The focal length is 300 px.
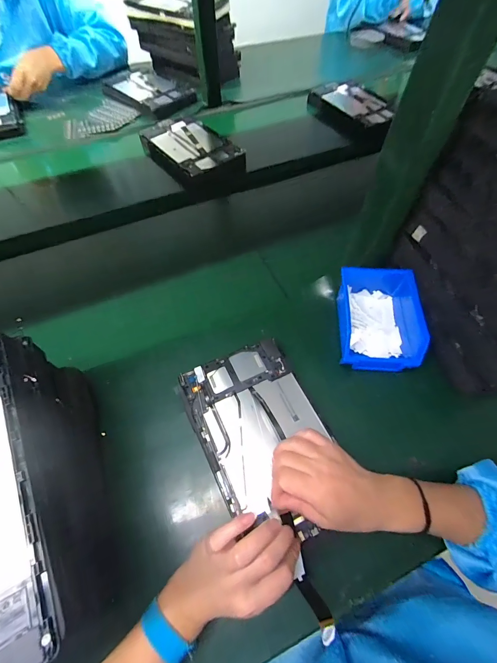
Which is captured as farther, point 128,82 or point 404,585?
point 128,82

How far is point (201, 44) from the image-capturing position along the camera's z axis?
75.8 centimetres

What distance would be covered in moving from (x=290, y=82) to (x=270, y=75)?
92 mm

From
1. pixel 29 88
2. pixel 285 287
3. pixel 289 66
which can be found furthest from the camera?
pixel 289 66

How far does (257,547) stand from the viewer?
246mm

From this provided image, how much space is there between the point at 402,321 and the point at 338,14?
1.65 meters

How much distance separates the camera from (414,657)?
25.3 cm

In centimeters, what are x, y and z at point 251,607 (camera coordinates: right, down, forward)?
(0.2, 23.1, 25.1)

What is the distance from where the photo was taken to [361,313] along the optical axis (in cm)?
47.5

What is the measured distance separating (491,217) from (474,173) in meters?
0.05

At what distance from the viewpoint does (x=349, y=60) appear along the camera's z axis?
53.39 inches

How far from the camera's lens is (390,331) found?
1.542ft

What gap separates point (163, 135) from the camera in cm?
75.6

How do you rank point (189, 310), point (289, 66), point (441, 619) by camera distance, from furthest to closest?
point (289, 66)
point (189, 310)
point (441, 619)

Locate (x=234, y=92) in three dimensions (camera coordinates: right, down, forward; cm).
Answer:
(-5.0, -83.1, 104.5)

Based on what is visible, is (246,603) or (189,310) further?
(189,310)

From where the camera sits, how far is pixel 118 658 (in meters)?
0.27

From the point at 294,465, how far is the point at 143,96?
108.8 centimetres

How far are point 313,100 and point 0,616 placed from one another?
1187 mm

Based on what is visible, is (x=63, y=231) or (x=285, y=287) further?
(x=63, y=231)

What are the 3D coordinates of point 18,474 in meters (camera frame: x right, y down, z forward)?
(-0.161, 0.100, 0.210)

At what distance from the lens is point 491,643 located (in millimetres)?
238

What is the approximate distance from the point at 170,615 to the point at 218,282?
1.614 feet
